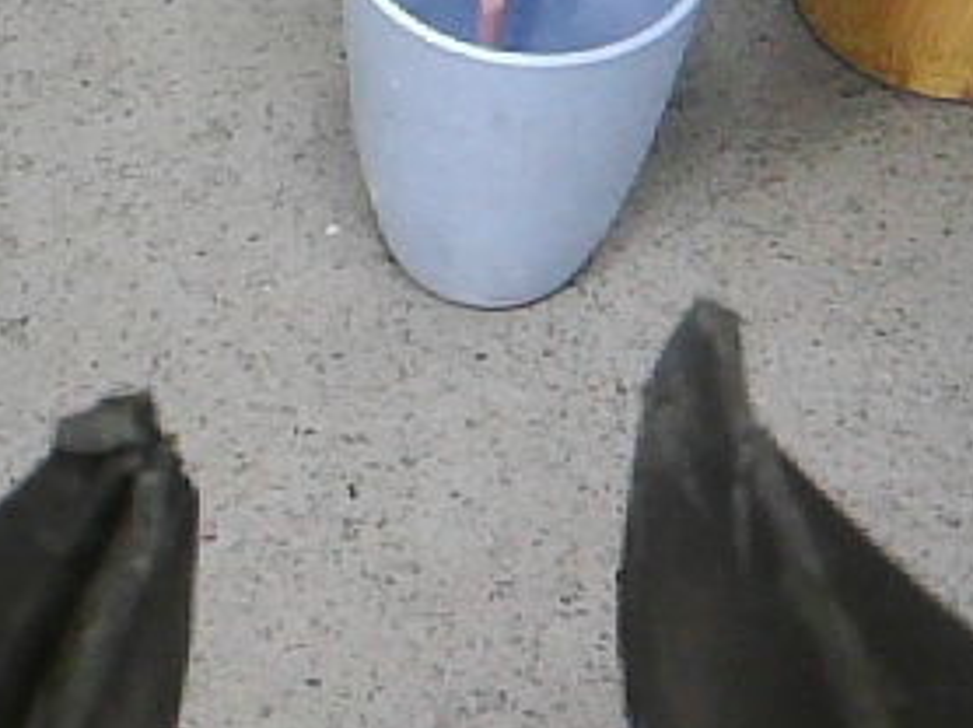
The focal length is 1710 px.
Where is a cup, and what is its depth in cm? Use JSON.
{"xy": [502, 148], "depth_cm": 35.5}
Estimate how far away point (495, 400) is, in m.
0.41
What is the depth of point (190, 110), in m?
0.46
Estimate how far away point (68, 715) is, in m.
0.09
